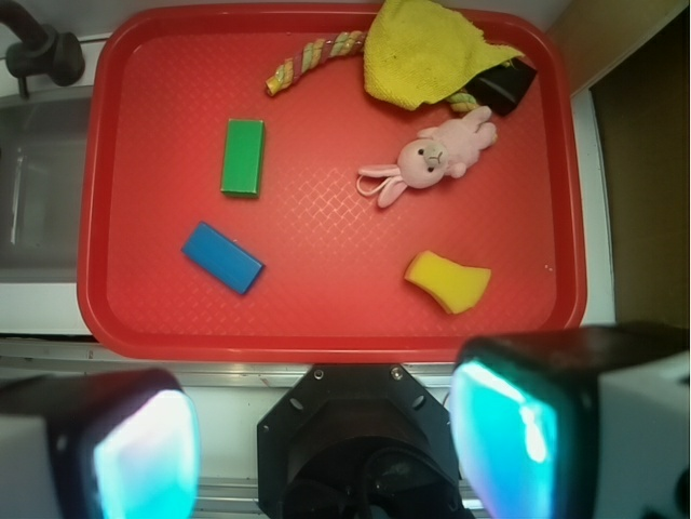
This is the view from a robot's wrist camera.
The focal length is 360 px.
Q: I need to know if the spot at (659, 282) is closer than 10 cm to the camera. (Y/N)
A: N
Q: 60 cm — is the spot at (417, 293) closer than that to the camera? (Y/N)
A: Y
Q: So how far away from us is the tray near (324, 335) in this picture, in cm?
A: about 28.3 cm
